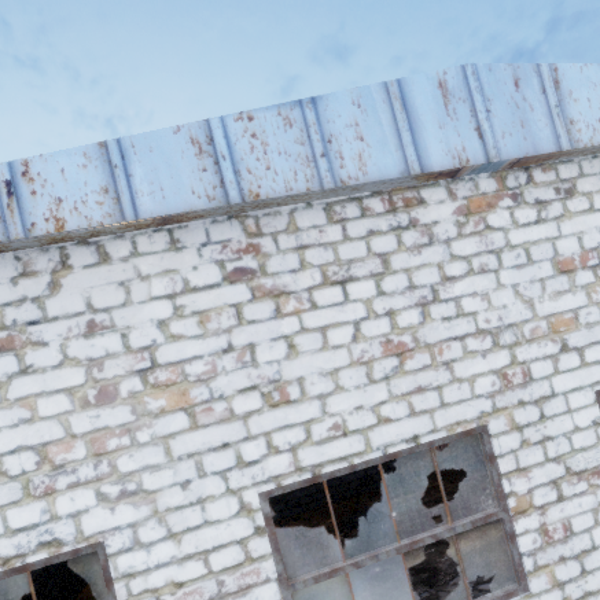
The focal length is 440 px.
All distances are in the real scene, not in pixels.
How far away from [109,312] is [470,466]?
12.2 metres

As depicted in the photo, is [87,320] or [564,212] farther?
[564,212]

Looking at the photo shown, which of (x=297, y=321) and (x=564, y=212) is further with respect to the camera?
(x=564, y=212)

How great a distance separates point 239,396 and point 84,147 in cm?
300

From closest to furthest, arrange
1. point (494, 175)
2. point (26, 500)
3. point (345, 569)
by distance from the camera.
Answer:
point (26, 500)
point (345, 569)
point (494, 175)

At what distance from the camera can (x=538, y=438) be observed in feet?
17.1

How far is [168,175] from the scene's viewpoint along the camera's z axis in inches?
193

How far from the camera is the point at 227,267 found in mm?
5095

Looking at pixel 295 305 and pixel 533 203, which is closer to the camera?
pixel 295 305

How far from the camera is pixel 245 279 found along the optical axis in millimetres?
5097

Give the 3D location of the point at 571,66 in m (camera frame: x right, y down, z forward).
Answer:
(3.57, -3.01, 5.97)

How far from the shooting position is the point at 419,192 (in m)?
5.63

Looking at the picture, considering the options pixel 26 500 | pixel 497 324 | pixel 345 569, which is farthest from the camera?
pixel 497 324

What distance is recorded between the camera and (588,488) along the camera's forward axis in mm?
5165

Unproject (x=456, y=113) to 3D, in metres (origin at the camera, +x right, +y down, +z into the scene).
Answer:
(1.92, -2.23, 5.57)

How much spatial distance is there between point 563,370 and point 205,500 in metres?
4.69

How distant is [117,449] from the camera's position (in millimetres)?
4539

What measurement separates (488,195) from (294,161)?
2577 millimetres

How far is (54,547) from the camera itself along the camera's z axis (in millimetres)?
4271

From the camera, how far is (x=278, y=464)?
15.5ft

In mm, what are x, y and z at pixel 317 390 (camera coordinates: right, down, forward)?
(213, 1057, 4949)

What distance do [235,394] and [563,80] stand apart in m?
5.78

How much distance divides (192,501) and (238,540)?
2.11ft
